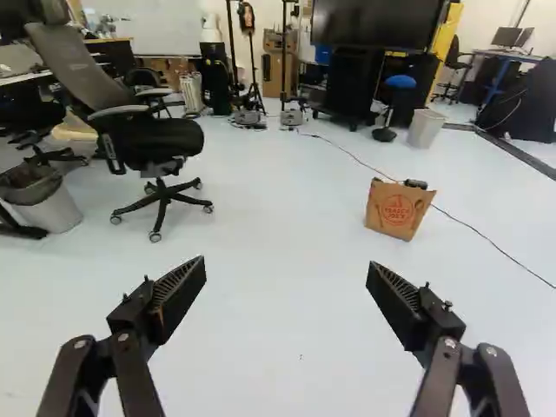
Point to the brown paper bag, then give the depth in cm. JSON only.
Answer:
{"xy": [395, 211], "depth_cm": 133.0}

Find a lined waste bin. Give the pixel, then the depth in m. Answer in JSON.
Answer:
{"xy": [52, 208], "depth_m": 1.204}

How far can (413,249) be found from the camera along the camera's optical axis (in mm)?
1307

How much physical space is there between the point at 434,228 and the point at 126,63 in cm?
369.6

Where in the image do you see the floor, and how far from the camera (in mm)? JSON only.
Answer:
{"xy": [287, 339], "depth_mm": 883}

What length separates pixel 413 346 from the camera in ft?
0.384

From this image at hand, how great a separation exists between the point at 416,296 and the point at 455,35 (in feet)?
21.449

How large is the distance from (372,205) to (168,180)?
1.686m

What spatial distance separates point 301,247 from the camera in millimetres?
1292

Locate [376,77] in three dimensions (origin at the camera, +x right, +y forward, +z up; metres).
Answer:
(1.194, 2.706, 1.836)

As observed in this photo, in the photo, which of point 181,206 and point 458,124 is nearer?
point 181,206

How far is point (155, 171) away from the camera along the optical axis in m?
1.154

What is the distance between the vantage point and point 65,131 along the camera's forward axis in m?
2.290

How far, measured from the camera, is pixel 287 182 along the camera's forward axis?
1.871m

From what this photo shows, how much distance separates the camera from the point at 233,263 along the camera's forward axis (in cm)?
117.5

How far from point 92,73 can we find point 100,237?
2.980 ft

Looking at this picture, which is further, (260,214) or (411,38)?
(411,38)

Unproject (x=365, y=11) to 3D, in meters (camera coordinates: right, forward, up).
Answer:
(0.944, 2.403, 2.442)

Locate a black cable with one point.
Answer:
[489, 239]

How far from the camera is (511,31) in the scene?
3.928 metres

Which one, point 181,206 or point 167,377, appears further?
point 181,206
